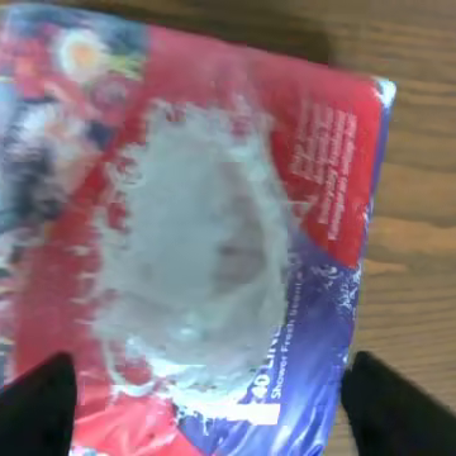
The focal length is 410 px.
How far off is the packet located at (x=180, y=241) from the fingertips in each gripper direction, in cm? 0.7 centimetres left / 2.1 centimetres up / 2.6 centimetres forward
